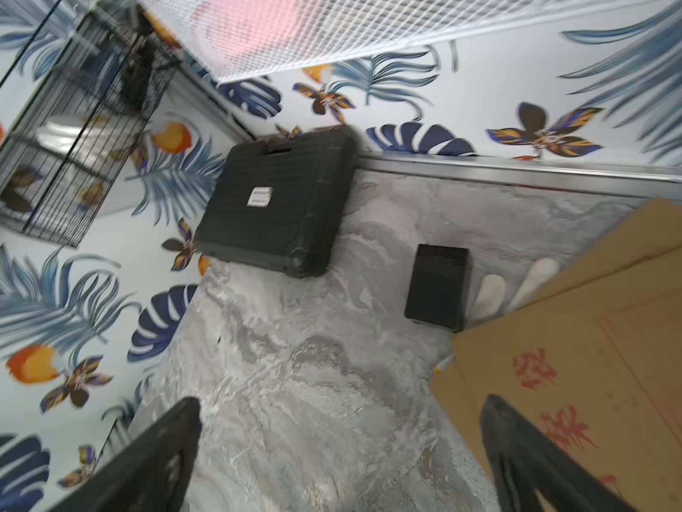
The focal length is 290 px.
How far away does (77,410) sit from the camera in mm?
656

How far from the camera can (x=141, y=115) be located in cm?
51.5

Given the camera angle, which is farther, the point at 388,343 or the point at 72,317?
the point at 72,317

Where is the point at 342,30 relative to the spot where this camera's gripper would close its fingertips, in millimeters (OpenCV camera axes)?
(0, -201, 108)

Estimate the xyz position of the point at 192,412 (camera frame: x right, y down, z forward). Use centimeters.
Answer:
(-4.8, 4.7, 9.3)

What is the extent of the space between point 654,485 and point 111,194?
2.978ft

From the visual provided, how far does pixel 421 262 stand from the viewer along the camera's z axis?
16.05 inches

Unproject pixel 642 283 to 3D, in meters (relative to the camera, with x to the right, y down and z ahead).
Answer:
(0.330, 0.028, 0.310)

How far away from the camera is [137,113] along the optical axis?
1.685ft

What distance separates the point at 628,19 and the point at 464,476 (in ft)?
1.492

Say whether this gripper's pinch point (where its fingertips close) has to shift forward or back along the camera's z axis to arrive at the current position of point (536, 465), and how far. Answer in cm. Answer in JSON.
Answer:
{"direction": "back", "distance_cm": 2.6}

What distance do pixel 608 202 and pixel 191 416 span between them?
1.583ft

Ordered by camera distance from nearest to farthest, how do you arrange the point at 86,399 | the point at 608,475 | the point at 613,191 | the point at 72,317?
the point at 608,475, the point at 613,191, the point at 72,317, the point at 86,399

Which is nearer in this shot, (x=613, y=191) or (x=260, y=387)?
(x=613, y=191)

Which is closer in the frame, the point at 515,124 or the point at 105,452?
the point at 515,124

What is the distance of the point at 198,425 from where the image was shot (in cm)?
9.7

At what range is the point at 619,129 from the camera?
335 mm

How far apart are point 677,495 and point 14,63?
99.0cm

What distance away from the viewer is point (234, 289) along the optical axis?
666mm

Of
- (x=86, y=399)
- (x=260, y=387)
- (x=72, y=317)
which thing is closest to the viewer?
(x=260, y=387)

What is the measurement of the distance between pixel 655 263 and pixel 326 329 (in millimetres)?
433

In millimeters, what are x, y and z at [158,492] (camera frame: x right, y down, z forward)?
(-50, 60, 79)

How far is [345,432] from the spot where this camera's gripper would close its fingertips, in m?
0.383

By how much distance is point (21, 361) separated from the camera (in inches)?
22.21

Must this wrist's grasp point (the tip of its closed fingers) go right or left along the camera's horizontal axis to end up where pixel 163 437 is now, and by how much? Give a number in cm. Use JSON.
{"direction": "left", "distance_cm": 4.9}

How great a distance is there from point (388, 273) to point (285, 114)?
0.416 meters

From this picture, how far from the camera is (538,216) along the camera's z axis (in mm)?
393
